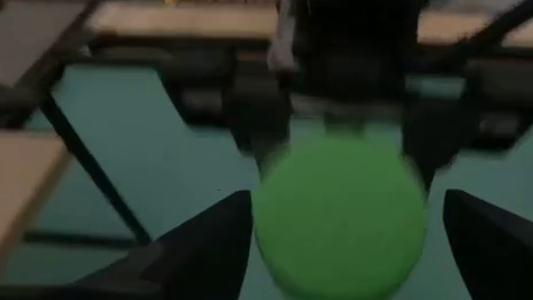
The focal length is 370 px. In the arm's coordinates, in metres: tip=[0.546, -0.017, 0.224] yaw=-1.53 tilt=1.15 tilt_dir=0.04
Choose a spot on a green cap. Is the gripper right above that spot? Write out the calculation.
Green cap: pixel (340, 220)
Spot straight below the gripper: (350, 208)
Gap right in the picture ≈ -0.004 m
Gap up in the picture ≈ -0.014 m
Picture right, in the arm's axes = (cos(yaw), sin(yaw)) = (cos(-1.53), sin(-1.53)) = (0.041, -0.999)
Picture up, in the arm's axes = (-sin(yaw), cos(yaw)) = (0.999, 0.041)
Move = gap right · picture right + gap up · picture up = -0.004 · (0.041, -0.999) + (-0.014) · (0.999, 0.041) = (-0.014, 0.003) m
New position = tip + move = (0.546, -0.017) + (-0.014, 0.003) = (0.532, -0.014) m
Length of the move = √((-0.014)² + 0.003²) = 0.014 m
Lined up (within 0.02 m)? 0.014 < 0.02, so yes
